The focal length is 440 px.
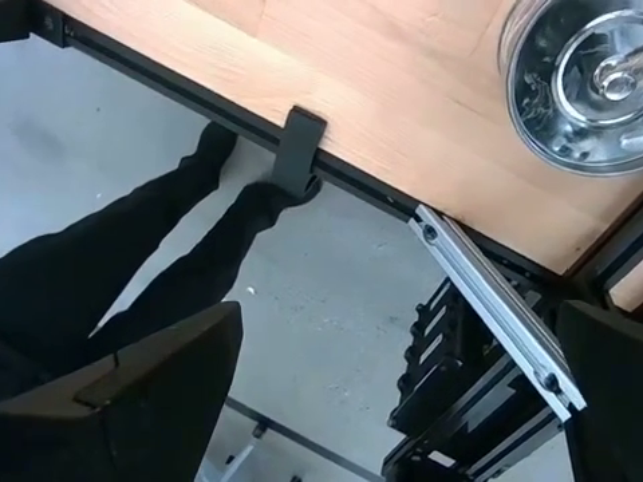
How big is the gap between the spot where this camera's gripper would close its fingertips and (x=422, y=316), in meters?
0.472

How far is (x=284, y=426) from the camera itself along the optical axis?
6.644ft

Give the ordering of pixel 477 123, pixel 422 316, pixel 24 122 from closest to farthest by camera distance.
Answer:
pixel 477 123
pixel 422 316
pixel 24 122

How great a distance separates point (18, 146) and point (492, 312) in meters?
1.767

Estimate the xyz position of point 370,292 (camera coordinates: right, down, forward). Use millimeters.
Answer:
(167, 173, 1454)

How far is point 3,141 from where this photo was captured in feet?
5.132

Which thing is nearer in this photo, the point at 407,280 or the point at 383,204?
the point at 383,204

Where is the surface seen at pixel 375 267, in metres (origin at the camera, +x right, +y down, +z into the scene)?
(0.177, 0.084, 1.392)

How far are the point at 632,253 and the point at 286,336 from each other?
5.003ft

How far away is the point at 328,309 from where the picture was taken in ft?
5.098

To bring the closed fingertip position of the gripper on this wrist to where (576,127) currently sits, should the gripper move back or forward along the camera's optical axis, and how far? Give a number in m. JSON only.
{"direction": "forward", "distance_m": 0.054}

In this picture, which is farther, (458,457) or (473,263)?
(458,457)

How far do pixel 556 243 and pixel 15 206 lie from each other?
195.4 cm

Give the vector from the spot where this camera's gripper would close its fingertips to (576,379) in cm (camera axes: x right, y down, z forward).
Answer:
(4.0, 1.3, -1.2)

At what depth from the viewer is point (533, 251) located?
29.0 cm

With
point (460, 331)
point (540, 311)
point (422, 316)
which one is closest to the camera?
point (540, 311)

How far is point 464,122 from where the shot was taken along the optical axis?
0.855ft

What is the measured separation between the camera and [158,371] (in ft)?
0.241

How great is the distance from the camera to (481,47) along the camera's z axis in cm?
23.6

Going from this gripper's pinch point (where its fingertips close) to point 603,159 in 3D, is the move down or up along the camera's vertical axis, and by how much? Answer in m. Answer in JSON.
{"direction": "up", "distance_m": 0.052}

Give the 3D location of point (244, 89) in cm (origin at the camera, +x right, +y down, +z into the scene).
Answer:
(-5.0, -10.1, 29.3)

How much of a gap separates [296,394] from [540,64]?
1.869 metres

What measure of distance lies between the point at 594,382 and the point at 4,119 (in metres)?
1.852

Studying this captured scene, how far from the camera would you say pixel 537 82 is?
0.161 m

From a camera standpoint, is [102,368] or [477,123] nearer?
[102,368]

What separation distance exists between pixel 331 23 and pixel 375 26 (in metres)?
0.026

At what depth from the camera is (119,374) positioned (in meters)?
0.070
